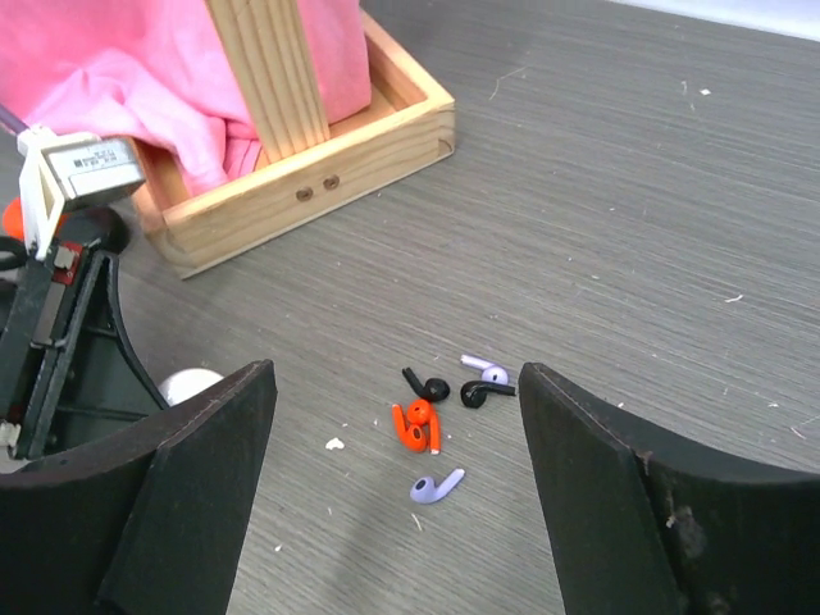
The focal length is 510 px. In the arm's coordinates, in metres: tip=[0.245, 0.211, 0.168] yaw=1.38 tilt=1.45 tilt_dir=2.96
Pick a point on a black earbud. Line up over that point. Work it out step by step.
Black earbud: at (433, 390)
Going straight down, the gripper lands at: (421, 491)
Offset right in the image ~ 0.008 m
Offset up in the image ~ 0.058 m
Image right, in the arm's axes = (cos(yaw), sin(yaw)) = (cos(1.38), sin(1.38)) = (0.190, 0.982)
Image up, in the arm's axes = (-sin(yaw), cos(yaw)) = (-0.982, 0.190)
Move = offset right * image right + offset up * image up = 0.008 * (0.190, 0.982) + 0.058 * (-0.982, 0.190) = (-0.055, 0.019) m
Target = tip + move = (0.245, 0.211) + (-0.055, 0.019) = (0.190, 0.230) m
Distance to move = sqrt((-0.055)**2 + 0.019**2) = 0.058 m
Lined up to begin with (within 0.02 m)? 0.058 >= 0.02, so no
